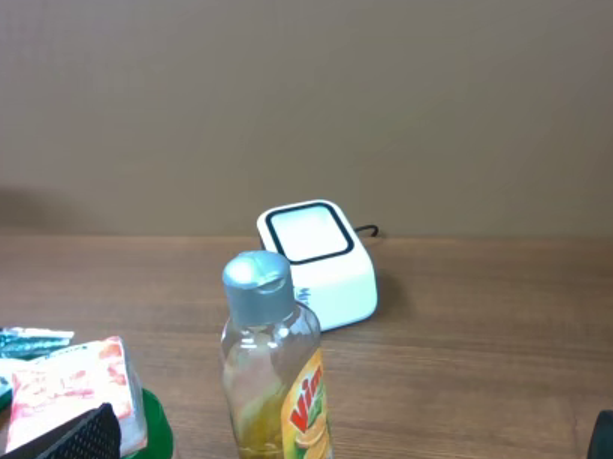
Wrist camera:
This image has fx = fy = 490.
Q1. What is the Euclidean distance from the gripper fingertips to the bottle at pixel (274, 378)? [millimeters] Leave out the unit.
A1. 140

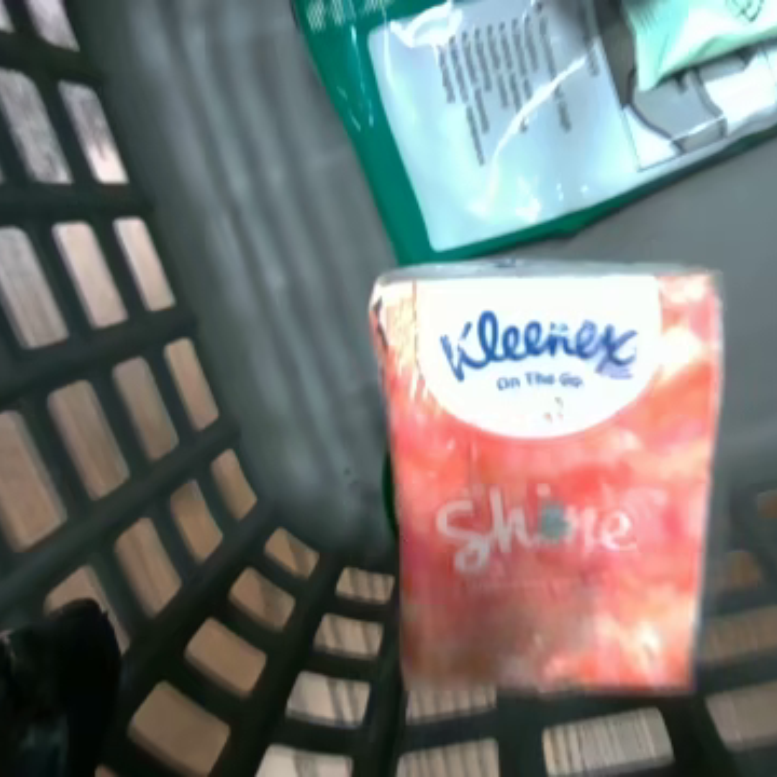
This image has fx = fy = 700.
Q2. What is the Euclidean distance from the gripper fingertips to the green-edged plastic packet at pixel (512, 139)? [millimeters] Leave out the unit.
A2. 137

